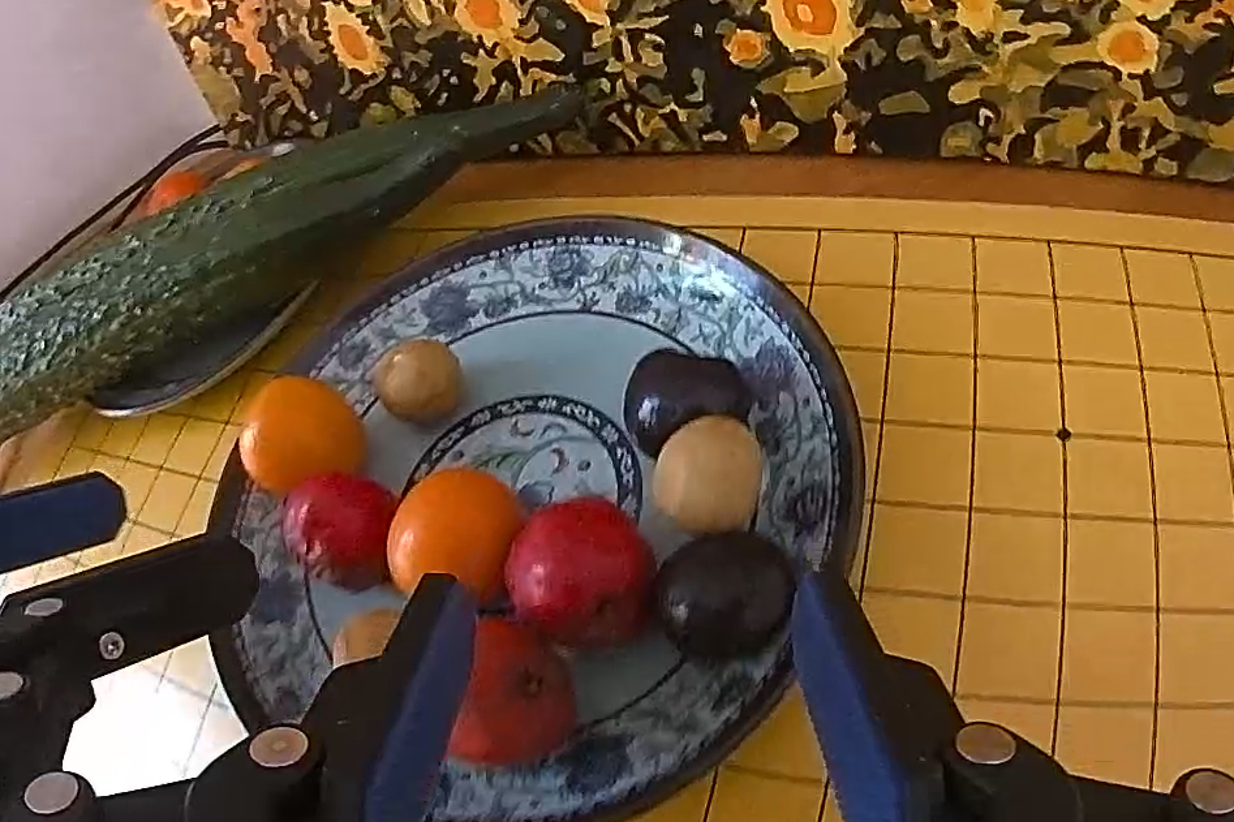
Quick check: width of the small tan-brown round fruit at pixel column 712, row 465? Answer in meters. approx. 0.022 m
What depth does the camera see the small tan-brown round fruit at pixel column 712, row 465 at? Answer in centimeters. approx. 16.1 cm
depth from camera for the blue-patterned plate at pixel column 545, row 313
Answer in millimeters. approx. 236 mm
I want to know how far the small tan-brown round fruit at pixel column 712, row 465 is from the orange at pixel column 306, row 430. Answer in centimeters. approx. 10.9 cm
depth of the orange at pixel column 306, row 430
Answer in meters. approx. 0.198 m
